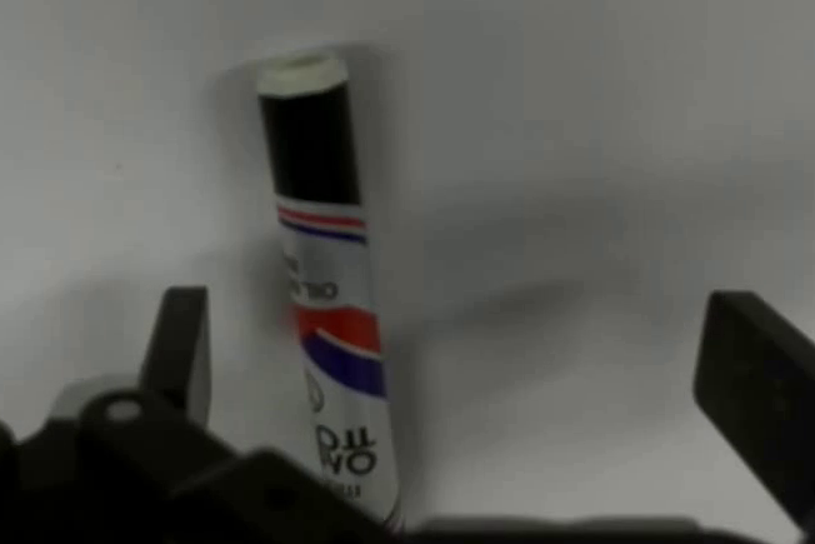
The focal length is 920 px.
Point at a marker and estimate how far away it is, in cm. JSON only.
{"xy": [303, 83], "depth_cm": 15.4}
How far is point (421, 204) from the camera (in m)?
0.177
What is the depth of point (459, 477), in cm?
20.1
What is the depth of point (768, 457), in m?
0.138
